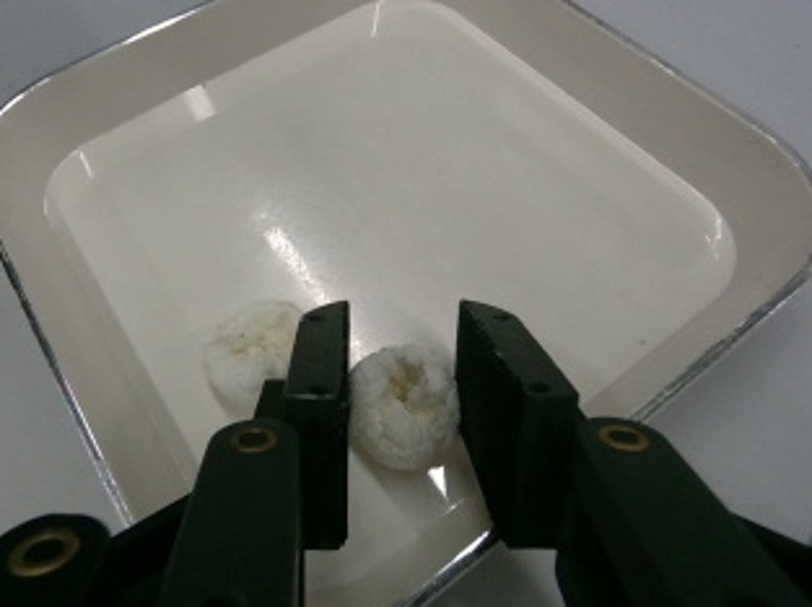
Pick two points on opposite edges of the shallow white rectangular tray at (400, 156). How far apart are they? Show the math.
Physical size ≈ 16.2 cm
Edge pixels: (18, 292), (773, 140)
Size in the image = √((773 − 18)² + (292 − 140)²) = 770 px
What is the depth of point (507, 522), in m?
0.07
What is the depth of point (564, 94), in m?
0.15
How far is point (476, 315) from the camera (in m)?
0.09
